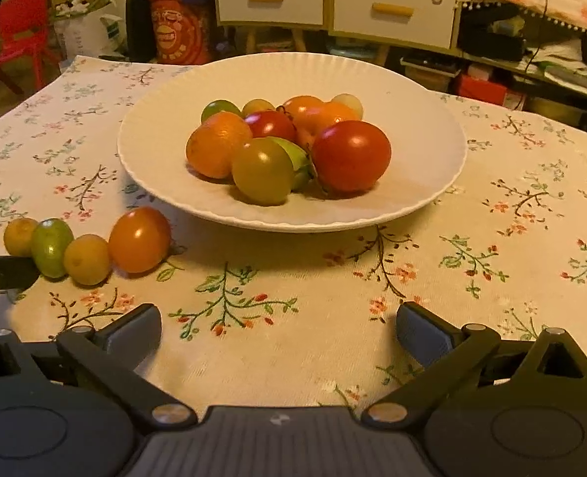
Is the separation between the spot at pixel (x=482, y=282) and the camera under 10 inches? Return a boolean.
true

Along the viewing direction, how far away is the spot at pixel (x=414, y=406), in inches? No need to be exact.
2 inches

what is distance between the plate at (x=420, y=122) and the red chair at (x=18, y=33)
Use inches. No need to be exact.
69 inches

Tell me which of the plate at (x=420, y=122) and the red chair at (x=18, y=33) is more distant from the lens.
the red chair

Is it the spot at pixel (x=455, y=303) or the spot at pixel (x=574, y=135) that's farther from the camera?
the spot at pixel (x=574, y=135)

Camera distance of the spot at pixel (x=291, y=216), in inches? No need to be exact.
6 inches

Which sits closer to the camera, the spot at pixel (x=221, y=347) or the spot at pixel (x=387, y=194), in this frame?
the spot at pixel (x=221, y=347)

